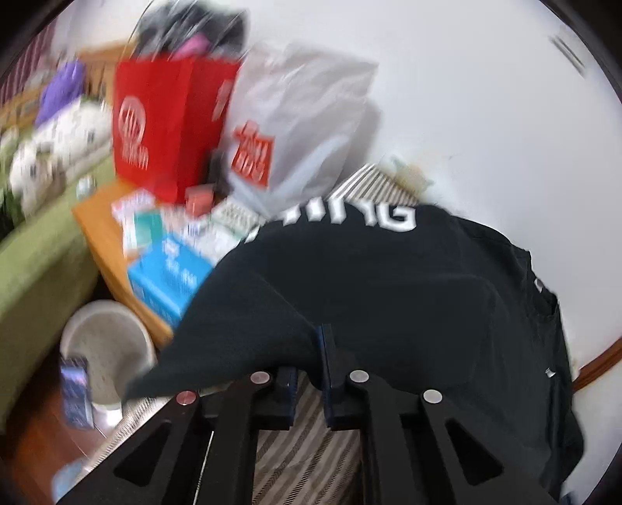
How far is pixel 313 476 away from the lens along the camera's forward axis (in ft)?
0.30

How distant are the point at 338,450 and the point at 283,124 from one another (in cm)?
36.3

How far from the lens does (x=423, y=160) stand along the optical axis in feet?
1.19

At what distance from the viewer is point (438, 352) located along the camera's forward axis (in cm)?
15.0

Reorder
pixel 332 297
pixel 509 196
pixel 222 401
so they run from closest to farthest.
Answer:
1. pixel 222 401
2. pixel 332 297
3. pixel 509 196

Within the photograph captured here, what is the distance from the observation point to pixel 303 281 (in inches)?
6.24

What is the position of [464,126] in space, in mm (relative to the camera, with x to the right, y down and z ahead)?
(264, -243, 290)

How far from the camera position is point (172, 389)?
0.299ft

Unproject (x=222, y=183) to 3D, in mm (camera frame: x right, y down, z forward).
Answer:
(-161, -159, 407)

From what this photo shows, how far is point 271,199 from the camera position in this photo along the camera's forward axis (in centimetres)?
38.4

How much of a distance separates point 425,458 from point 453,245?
266 mm

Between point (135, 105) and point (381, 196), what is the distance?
411 mm

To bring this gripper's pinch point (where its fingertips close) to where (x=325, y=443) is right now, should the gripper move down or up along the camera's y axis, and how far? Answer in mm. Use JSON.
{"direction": "down", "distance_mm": 58}

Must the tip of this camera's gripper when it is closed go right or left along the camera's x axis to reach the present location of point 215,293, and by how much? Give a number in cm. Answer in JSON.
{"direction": "left", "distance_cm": 5.3}

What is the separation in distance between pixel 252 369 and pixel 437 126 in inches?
17.21

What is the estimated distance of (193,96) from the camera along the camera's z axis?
10.18 inches

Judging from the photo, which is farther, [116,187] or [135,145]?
[116,187]

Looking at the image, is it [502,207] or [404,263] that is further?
[502,207]

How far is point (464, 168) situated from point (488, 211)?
0.307ft

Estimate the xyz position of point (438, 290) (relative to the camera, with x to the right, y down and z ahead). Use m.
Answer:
(0.112, 0.018, 0.186)

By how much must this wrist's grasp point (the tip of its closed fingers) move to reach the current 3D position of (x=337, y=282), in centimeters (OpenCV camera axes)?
(2.0, -2.6, 3.7)

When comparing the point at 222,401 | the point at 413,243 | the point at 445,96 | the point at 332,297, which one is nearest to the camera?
the point at 222,401

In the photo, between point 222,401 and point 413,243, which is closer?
point 222,401

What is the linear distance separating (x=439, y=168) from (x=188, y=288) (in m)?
0.43

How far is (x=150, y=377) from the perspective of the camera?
0.308ft

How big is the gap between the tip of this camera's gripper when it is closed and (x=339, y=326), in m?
0.02

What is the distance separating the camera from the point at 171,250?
25.5 centimetres
